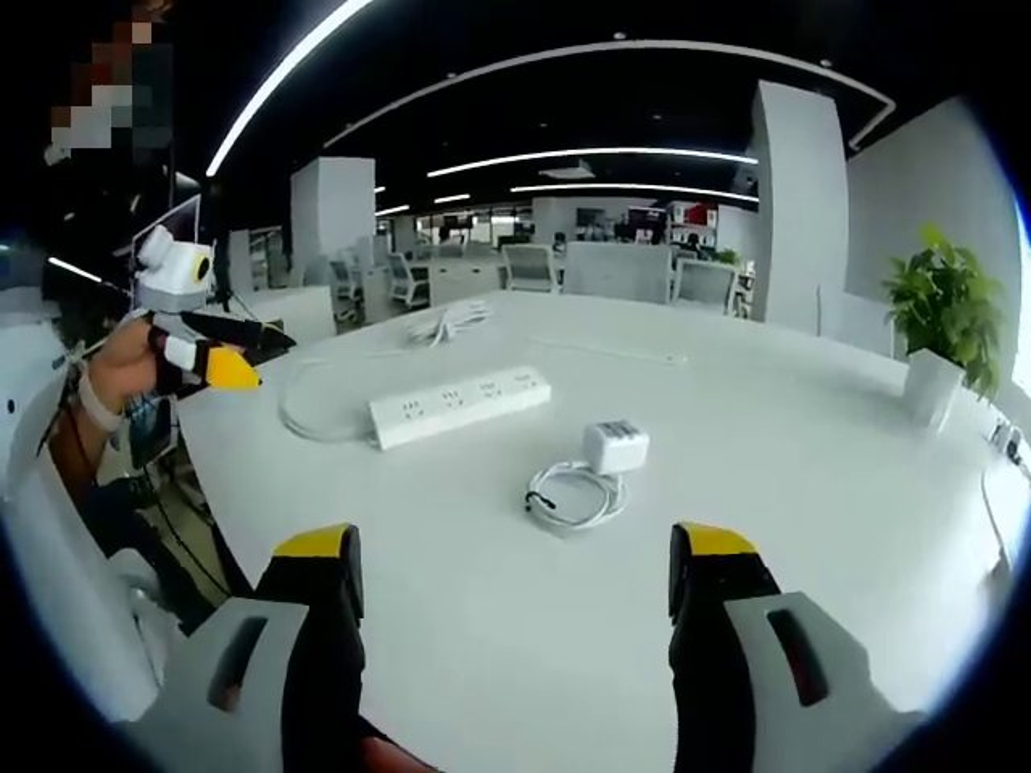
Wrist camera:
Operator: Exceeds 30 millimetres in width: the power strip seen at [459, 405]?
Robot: Yes.
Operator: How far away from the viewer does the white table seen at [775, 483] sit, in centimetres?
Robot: 23.7 centimetres.
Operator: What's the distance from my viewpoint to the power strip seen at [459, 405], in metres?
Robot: 0.353 metres.
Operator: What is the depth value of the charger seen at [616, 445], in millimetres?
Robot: 258 millimetres.
